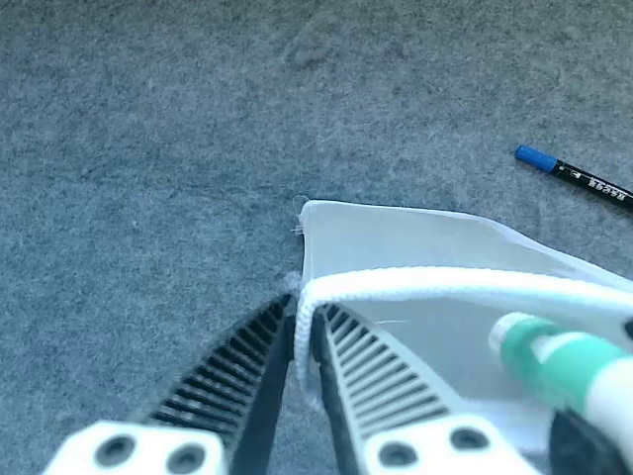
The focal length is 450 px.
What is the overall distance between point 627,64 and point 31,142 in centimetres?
43.3

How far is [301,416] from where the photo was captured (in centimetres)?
28.2

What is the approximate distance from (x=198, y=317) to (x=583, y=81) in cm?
31.4

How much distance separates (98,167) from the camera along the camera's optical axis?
0.318 metres

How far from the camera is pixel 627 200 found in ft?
0.950

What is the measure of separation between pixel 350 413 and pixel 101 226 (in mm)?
274

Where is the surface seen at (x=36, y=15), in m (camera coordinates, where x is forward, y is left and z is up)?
(0.349, 0.218, 0.172)

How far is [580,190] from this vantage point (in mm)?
302

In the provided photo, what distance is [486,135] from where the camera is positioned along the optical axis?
31.3 cm

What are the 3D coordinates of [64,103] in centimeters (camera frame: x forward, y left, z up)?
(33.0, 18.3, 9.7)

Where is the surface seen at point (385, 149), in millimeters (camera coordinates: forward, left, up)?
(314, -50, 60)

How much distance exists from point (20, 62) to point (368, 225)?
29.2cm

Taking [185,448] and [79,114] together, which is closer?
[185,448]

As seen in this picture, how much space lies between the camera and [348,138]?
0.317m

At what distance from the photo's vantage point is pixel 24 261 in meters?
0.306

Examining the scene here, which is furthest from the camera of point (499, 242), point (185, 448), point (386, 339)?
point (499, 242)

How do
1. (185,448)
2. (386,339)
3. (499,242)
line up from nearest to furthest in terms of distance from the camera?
(185,448) < (386,339) < (499,242)

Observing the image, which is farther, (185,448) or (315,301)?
(315,301)

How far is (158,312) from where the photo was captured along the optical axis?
296 millimetres

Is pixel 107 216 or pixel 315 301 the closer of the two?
pixel 315 301

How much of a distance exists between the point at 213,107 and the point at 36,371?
0.701ft

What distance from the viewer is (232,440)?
3.10 inches

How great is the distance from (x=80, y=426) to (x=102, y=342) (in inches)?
2.05
